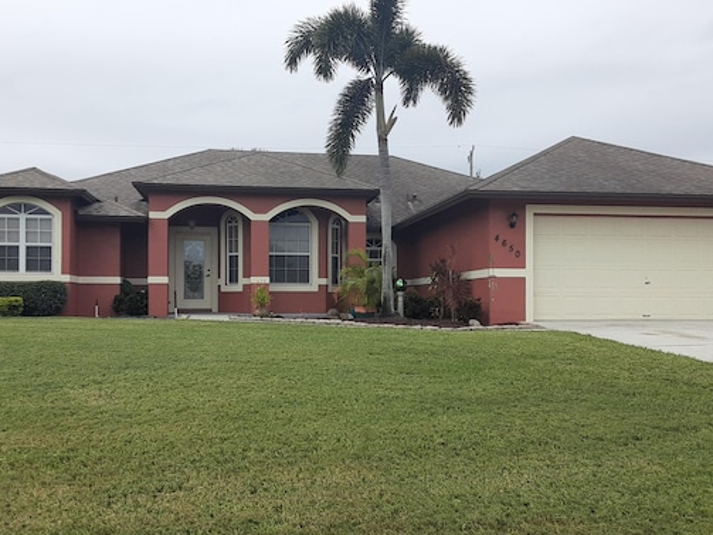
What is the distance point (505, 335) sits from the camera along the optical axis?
11.4m

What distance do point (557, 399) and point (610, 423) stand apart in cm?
79

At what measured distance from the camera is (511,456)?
5.30m

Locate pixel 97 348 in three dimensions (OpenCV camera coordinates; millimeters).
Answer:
(-3663, 1142, 9487)

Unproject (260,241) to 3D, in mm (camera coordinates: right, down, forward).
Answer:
(-2554, -670, 17949)

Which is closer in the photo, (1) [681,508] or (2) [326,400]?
(1) [681,508]

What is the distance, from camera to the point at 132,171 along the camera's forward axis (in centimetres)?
2224

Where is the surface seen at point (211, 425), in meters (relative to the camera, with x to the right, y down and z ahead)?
(-1.27, 1.38, 5.88)

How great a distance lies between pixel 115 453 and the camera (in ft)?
17.0

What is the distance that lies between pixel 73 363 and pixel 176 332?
345cm

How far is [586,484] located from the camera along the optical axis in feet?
15.7

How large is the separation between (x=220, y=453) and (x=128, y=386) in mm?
2367

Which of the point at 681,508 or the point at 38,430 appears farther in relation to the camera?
the point at 38,430

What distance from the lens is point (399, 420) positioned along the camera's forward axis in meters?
6.11

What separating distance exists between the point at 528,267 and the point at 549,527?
1138 centimetres

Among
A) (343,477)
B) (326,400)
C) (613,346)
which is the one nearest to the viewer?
(343,477)

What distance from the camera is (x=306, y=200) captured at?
1823 centimetres

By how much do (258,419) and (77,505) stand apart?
6.54ft

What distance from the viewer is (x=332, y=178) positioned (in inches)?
750

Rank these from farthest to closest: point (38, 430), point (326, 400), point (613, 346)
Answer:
point (613, 346)
point (326, 400)
point (38, 430)

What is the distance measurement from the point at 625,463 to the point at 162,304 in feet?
46.8

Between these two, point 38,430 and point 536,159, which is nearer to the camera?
point 38,430

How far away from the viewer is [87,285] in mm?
18566
